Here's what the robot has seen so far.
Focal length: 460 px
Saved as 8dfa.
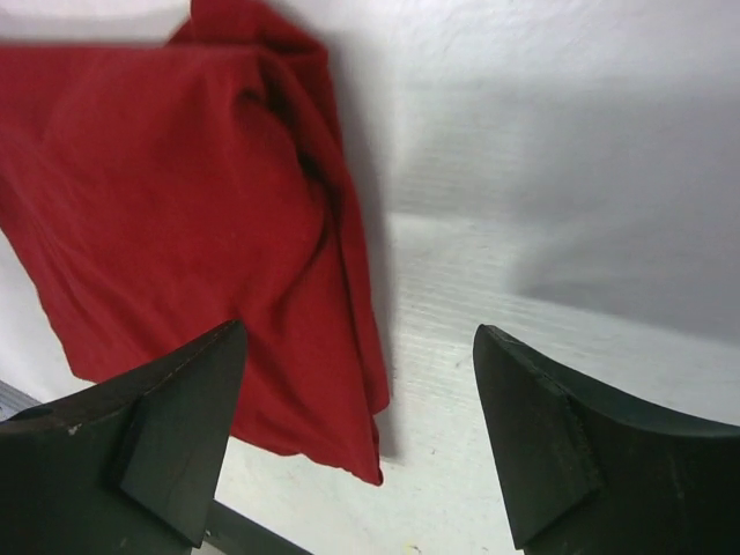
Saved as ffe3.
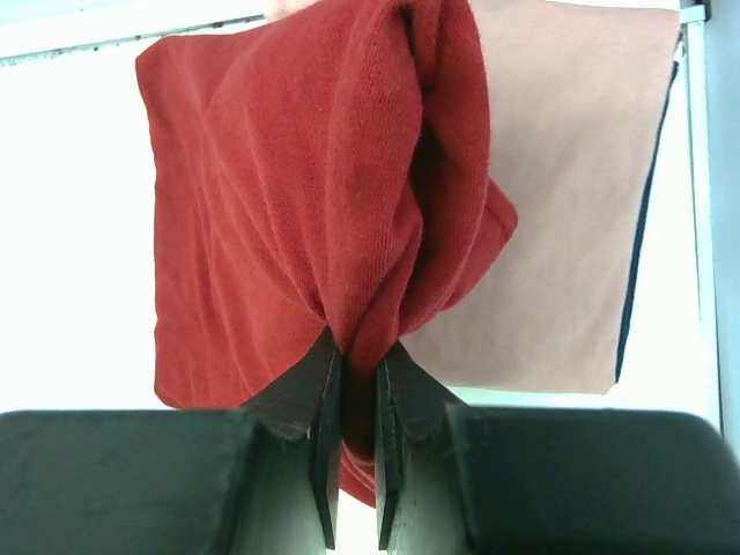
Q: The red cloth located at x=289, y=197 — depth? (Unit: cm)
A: 12.7
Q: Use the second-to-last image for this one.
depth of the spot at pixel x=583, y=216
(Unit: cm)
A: 13.5
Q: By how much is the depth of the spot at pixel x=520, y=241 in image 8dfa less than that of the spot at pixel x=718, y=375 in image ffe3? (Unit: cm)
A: 18.3
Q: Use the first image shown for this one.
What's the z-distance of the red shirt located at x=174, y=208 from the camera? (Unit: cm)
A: 18.7
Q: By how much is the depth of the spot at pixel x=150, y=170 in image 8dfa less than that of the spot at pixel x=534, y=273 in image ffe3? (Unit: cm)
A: 10.2
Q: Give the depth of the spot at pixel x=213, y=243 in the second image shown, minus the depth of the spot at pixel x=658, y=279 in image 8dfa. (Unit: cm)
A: 7.0
